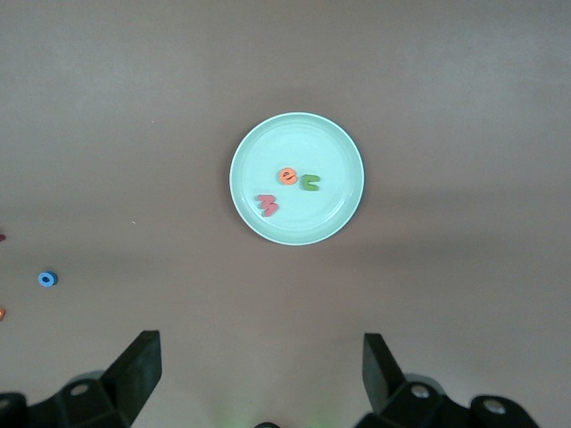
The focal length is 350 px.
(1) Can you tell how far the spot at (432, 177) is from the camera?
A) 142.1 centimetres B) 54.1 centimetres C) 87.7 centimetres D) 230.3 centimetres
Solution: B
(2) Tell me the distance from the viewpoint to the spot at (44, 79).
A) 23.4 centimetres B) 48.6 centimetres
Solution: B
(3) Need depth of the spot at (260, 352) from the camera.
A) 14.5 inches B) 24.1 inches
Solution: B
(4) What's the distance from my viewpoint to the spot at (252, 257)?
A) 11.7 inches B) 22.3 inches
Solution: B
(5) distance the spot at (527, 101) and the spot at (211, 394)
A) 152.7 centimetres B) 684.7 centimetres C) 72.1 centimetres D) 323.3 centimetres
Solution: C
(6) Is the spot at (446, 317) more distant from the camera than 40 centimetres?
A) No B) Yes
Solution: B
